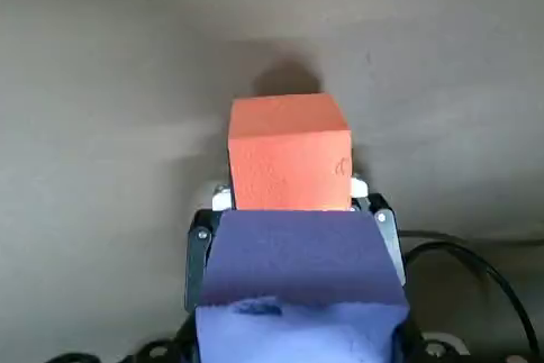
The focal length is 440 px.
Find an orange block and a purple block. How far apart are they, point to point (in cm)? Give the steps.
Orange block: pixel (287, 155), depth ~ 19.6 cm
Purple block: pixel (296, 305), depth ~ 11.8 cm
Gap in the image plane ~ 4.1 cm
Depth gap = 19.6 - 11.8 = 7.8 cm
Total distance = sqrt(gap in the image plane**2 + depth gap**2) = sqrt(4.1**2 + 7.8**2) = 8.8 cm
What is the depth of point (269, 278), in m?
0.128
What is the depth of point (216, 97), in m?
0.274
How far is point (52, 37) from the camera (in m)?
0.249
